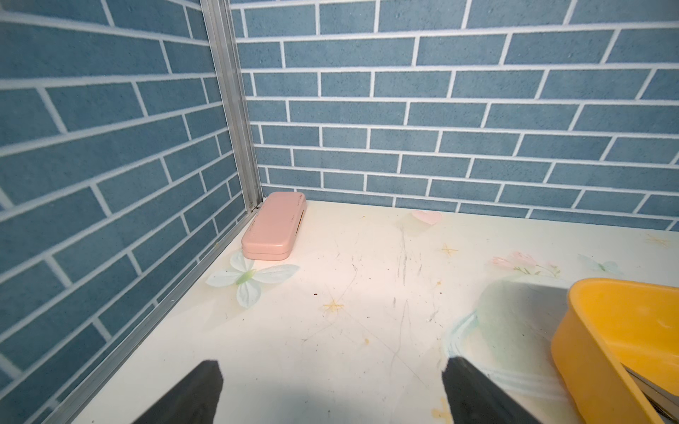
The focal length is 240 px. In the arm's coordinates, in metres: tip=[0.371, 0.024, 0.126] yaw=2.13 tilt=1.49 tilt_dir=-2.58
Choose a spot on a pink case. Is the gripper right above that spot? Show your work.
Pink case: pixel (270, 236)
Spot straight below the gripper: below the picture
Error right in the picture ≈ -0.090 m
Error up in the picture ≈ 0.225 m
Picture right, in the arm's axes = (cos(yaw), sin(yaw)) = (cos(2.13), sin(2.13)) = (-0.531, 0.848)
Picture up, in the arm's axes = (-sin(yaw), cos(yaw)) = (-0.848, -0.531)
Move = error right × picture right + error up × picture up = -0.090 × (-0.531, 0.848) + 0.225 × (-0.848, -0.531) = (-0.143, -0.196) m
Goal = tip + move = (0.371, 0.024) + (-0.143, -0.196) = (0.228, -0.172) m
Length of the move = √((-0.143)² + (-0.196)²) = 0.243 m
Lined up (within 0.02 m)? 0.243 ≥ 0.02, so no
